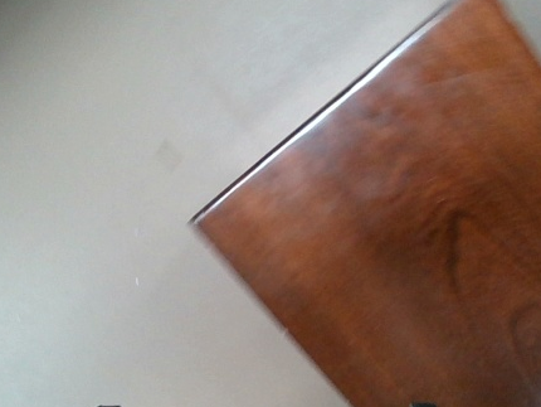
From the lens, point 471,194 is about 13.0in away.
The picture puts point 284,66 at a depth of 21.3in.
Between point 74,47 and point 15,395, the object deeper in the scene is point 15,395.
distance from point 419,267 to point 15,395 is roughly 25.1in
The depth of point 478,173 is 12.8in.
